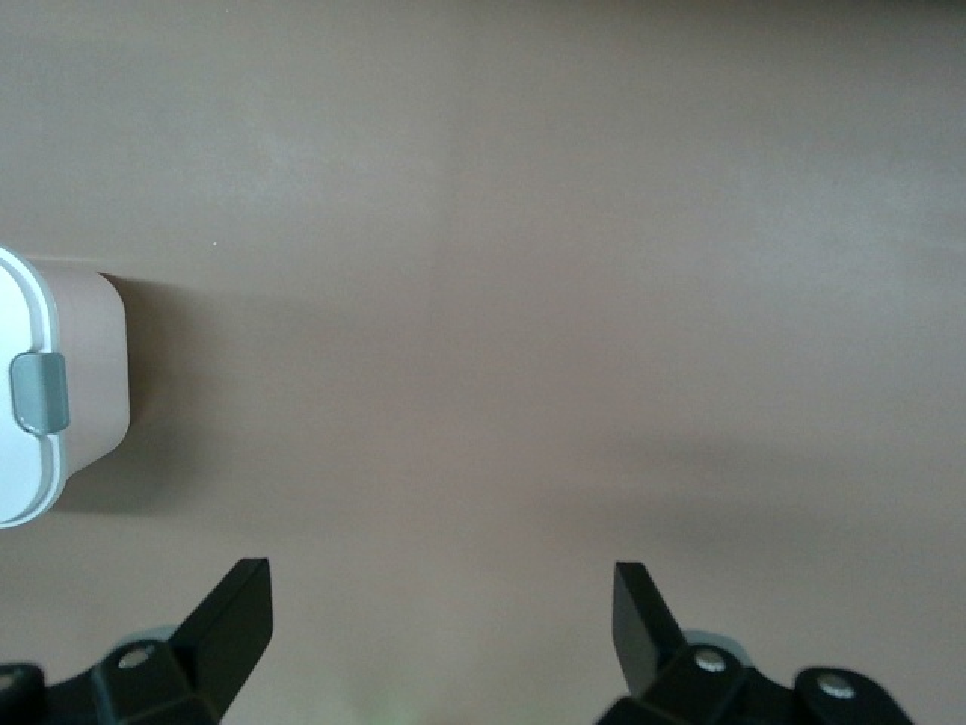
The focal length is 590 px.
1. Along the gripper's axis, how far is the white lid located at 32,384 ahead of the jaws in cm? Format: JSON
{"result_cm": 29.0}
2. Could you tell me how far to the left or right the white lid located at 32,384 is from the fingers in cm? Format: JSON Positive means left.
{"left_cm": 33.8}
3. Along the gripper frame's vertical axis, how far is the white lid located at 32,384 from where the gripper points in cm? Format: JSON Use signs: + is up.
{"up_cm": 1.2}
